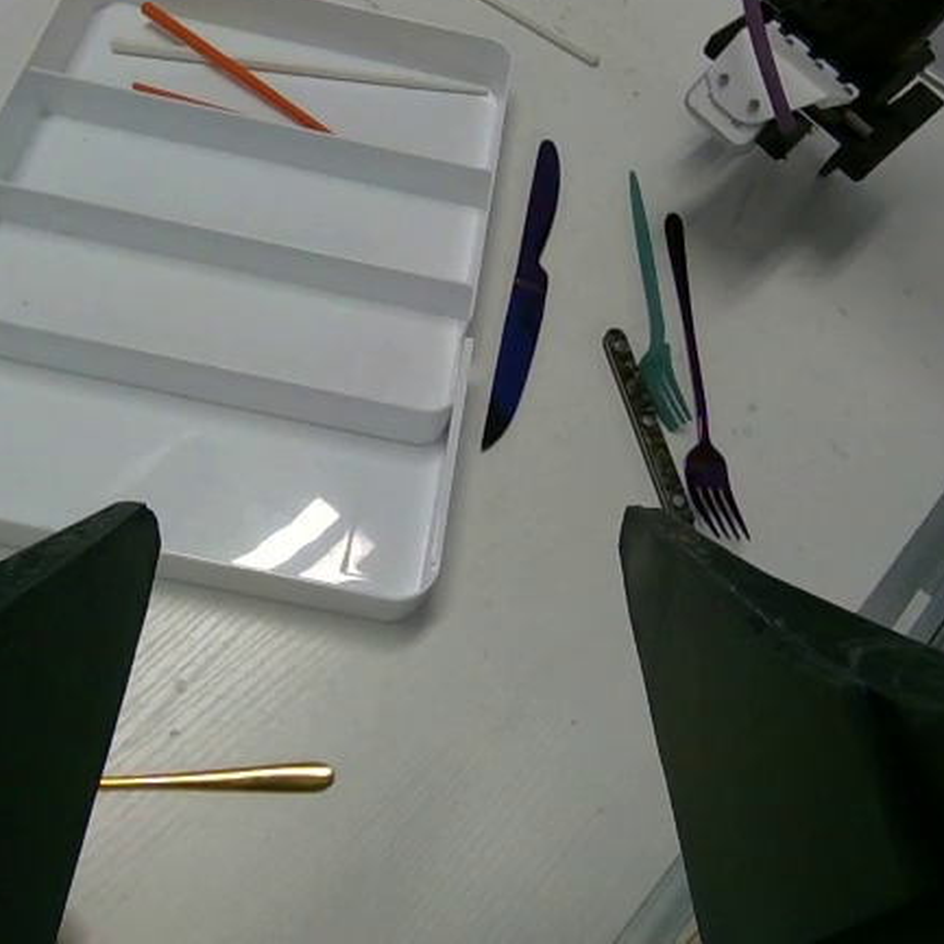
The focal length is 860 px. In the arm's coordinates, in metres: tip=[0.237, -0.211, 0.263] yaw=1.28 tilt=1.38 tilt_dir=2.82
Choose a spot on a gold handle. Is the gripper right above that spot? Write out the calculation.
Gold handle: at (288, 775)
Where the gripper would land: (317, 739)
Offset right in the image: about -0.011 m
Offset up in the image: about -0.015 m
Image right, in the arm's axes = (cos(yaw), sin(yaw)) = (cos(1.28), sin(1.28)) = (0.287, 0.958)
Image up, in the arm's axes = (-sin(yaw), cos(yaw)) = (-0.958, 0.287)
Move = offset right * image right + offset up * image up = -0.011 * (0.287, 0.958) + (-0.015) * (-0.958, 0.287) = (0.011, -0.015) m
Goal = tip + move = (0.237, -0.211) + (0.011, -0.015) = (0.248, -0.226) m
Length of the move = sqrt(0.011^2 + (-0.015)^2) = 0.019 m
Lined up (within 0.02 m)? 0.019 < 0.02, so yes
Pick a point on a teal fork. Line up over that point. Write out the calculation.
Teal fork: at (657, 367)
Where the gripper would land: (317, 739)
Offset right in the image: about 0.173 m
Offset up in the image: about 0.199 m
Image right, in the arm's axes = (cos(yaw), sin(yaw)) = (cos(1.28), sin(1.28)) = (0.287, 0.958)
Image up, in the arm's axes = (-sin(yaw), cos(yaw)) = (-0.958, 0.287)
Move = offset right * image right + offset up * image up = 0.173 * (0.287, 0.958) + 0.199 * (-0.958, 0.287) = (-0.141, 0.223) m
Goal = tip + move = (0.237, -0.211) + (-0.141, 0.223) = (0.096, 0.012) m
Length of the move = sqrt((-0.141)^2 + 0.223^2) = 0.264 m
Lined up to begin with (within 0.02 m)? 0.264 >= 0.02, so no
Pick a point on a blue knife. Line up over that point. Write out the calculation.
Blue knife: at (530, 280)
Where the gripper would land: (317, 739)
Offset right in the image: about 0.104 m
Offset up in the image: about 0.249 m
Image right, in the arm's axes = (cos(yaw), sin(yaw)) = (cos(1.28), sin(1.28)) = (0.287, 0.958)
Image up, in the arm's axes = (-sin(yaw), cos(yaw)) = (-0.958, 0.287)
Move = offset right * image right + offset up * image up = 0.104 * (0.287, 0.958) + 0.249 * (-0.958, 0.287) = (-0.209, 0.171) m
Goal = tip + move = (0.237, -0.211) + (-0.209, 0.171) = (0.028, -0.040) m
Length of the move = sqrt((-0.209)^2 + 0.171^2) = 0.270 m
Lined up to begin with (within 0.02 m)? 0.270 >= 0.02, so no
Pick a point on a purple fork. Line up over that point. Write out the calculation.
Purple fork: at (705, 465)
Where the gripper would land: (317, 739)
Offset right in the image: about 0.194 m
Offset up in the image: about 0.143 m
Image right, in the arm's axes = (cos(yaw), sin(yaw)) = (cos(1.28), sin(1.28)) = (0.287, 0.958)
Image up, in the arm's axes = (-sin(yaw), cos(yaw)) = (-0.958, 0.287)
Move = offset right * image right + offset up * image up = 0.194 * (0.287, 0.958) + 0.143 * (-0.958, 0.287) = (-0.081, 0.227) m
Goal = tip + move = (0.237, -0.211) + (-0.081, 0.227) = (0.156, 0.016) m
Length of the move = sqrt((-0.081)^2 + 0.227^2) = 0.241 m
Lined up to begin with (within 0.02 m)? 0.241 >= 0.02, so no
